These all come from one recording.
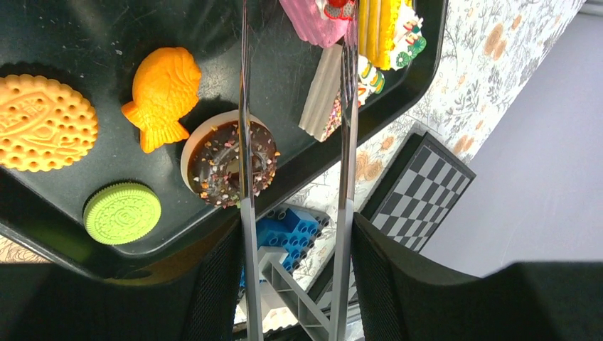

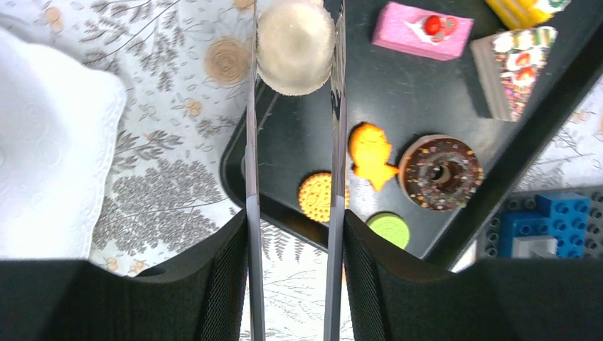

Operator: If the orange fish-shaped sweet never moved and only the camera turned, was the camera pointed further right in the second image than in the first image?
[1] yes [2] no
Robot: [2] no
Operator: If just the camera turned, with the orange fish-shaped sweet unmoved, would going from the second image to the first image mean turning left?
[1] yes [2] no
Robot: [2] no
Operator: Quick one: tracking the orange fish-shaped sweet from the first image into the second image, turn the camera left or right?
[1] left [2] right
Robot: [2] right
